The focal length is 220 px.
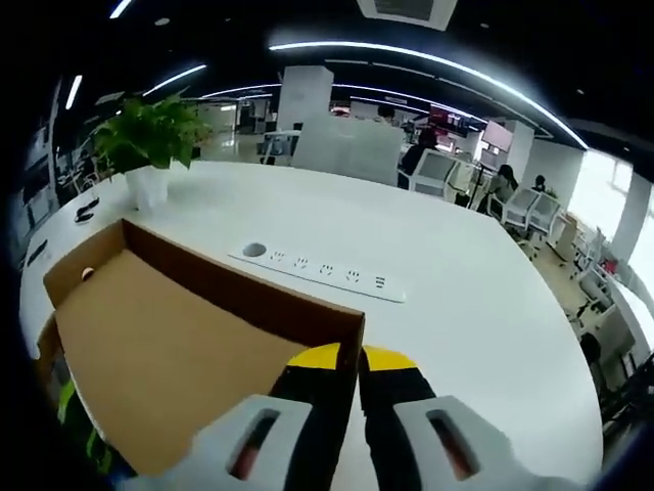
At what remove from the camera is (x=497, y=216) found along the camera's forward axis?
2.171 m

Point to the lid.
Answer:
(164,348)

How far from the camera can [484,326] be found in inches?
10.12

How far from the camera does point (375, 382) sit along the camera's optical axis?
7.3cm

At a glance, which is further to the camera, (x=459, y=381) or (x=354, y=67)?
(x=354, y=67)

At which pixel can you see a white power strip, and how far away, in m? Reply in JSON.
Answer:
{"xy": [322, 271], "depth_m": 0.318}

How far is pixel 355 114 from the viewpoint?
182.51 inches

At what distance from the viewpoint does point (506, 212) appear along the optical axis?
2002 mm

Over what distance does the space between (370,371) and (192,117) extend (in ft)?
2.133

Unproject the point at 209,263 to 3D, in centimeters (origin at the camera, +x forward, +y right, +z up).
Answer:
(13.5, -9.9, -1.0)

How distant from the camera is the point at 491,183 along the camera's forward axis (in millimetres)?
2279

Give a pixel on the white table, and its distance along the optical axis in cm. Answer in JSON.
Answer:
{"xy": [460, 297], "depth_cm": 30.9}

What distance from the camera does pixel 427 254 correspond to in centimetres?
40.5

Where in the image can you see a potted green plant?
(151, 138)

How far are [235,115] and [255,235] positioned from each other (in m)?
5.897

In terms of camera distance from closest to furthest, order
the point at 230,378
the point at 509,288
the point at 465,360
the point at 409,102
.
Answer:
1. the point at 230,378
2. the point at 465,360
3. the point at 509,288
4. the point at 409,102

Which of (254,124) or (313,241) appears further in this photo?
(254,124)

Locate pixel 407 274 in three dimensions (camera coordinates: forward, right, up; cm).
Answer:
(34.1, 10.3, -4.2)

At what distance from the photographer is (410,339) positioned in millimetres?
235

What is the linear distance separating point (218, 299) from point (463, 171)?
15.530 feet

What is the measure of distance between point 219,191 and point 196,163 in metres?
0.560
